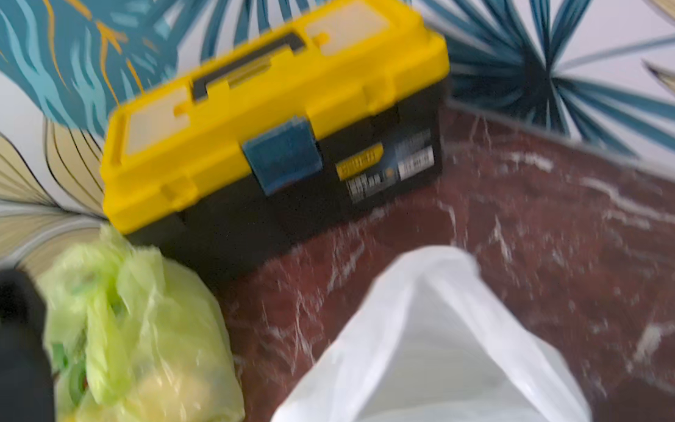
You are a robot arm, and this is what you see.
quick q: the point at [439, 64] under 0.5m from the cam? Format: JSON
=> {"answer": true}
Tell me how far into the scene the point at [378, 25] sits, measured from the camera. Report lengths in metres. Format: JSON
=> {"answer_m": 0.411}
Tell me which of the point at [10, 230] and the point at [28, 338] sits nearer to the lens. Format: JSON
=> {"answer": "point at [28, 338]"}
